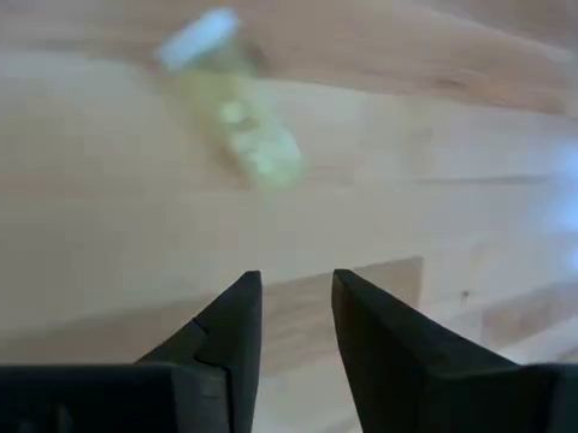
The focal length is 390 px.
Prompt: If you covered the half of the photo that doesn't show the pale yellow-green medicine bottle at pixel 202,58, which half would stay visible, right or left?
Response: left

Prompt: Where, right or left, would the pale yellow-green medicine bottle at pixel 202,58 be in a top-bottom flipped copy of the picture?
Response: left

